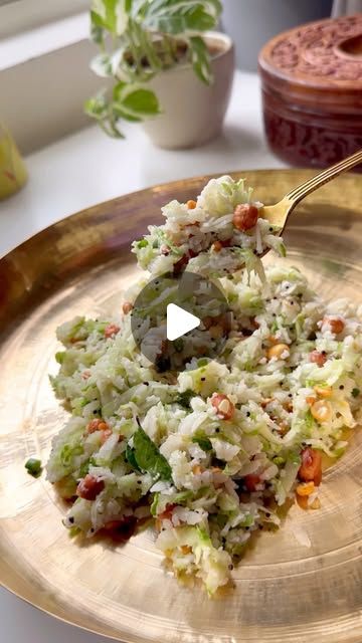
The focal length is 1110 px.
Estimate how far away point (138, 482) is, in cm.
60.9
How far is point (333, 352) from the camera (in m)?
0.670
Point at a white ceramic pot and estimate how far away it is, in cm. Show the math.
Pixel: (192, 99)
Endpoints: (162, 147), (231, 40)
Span in pixels = √((231 − 162)² + (147 − 40)²) = 127 px
Physical span ≈ 10.6 cm
Depth = focal length × physical span ÷ span in pixels = 1110 × 10.6 ÷ 127 = 92.6 cm
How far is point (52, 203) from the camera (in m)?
0.910
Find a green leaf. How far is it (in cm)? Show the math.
Pixel: (150, 456)
Endpoints: (134, 433), (169, 480)
Span in pixels = √((169 − 134)² + (480 − 433)²) = 59 px
Physical span ≈ 3.2 cm
Depth = focal length × physical span ÷ span in pixels = 1110 × 3.2 ÷ 59 = 60.2 cm
